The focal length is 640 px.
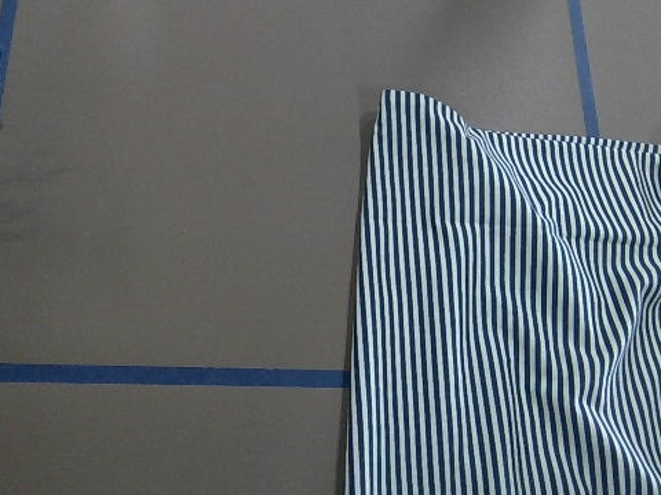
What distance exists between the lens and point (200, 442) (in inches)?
13.92

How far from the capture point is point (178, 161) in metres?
0.392

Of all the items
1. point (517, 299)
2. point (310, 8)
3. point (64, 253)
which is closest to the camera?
point (64, 253)

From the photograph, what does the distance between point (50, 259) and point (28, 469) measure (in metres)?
0.114

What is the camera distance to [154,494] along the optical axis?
1.126 ft

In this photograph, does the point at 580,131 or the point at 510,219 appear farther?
the point at 580,131

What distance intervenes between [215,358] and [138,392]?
1.81 inches

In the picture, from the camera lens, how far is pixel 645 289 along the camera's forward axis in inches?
16.49

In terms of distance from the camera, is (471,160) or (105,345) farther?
(471,160)

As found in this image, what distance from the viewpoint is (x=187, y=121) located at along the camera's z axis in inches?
15.76

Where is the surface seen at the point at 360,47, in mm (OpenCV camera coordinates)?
(20, -138, 437)

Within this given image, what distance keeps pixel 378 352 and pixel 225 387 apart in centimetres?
9.1

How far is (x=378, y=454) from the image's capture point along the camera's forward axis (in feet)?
1.206

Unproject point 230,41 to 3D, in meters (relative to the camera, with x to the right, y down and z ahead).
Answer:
(-0.067, -0.138, 0.420)

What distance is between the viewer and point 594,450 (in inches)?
15.30

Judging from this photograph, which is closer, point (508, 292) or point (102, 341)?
point (102, 341)

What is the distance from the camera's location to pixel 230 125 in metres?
0.405

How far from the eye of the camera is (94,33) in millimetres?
404

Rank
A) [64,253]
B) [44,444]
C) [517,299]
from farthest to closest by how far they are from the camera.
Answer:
[517,299] → [64,253] → [44,444]

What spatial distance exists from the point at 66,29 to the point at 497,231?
30.7 cm

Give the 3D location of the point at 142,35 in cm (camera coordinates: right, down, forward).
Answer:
(-12.3, -14.0, 41.0)

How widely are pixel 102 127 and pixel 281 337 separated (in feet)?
0.561

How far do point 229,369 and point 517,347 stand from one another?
17.5 centimetres
